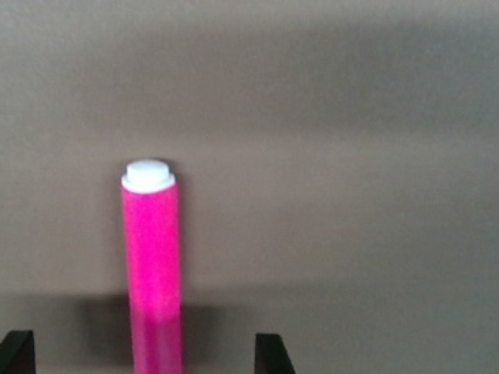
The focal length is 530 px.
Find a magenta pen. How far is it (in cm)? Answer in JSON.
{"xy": [154, 314], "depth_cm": 15.8}
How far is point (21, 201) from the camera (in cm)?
16.2
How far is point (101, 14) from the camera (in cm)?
14.4
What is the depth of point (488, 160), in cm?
15.3
